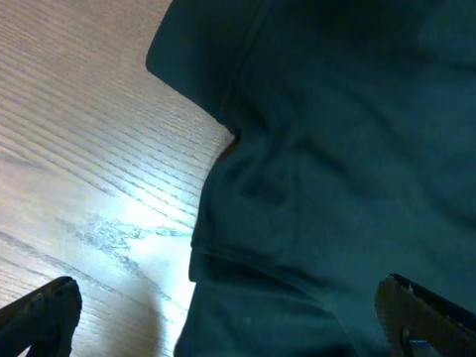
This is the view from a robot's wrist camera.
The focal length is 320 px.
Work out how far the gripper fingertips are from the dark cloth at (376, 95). 8.2 inches
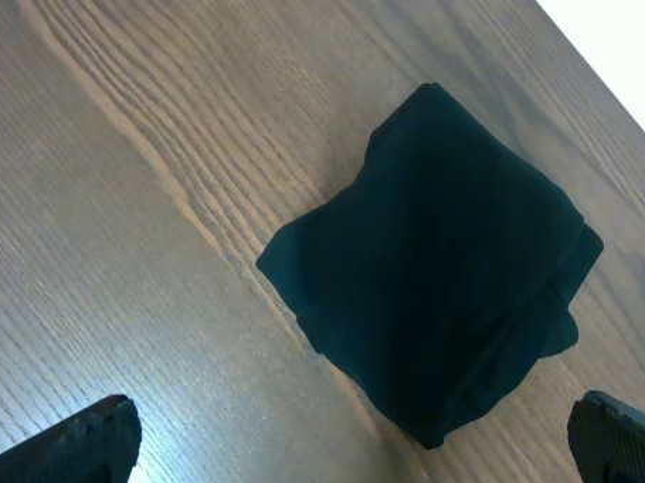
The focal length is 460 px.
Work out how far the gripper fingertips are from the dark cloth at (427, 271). 7.5 inches
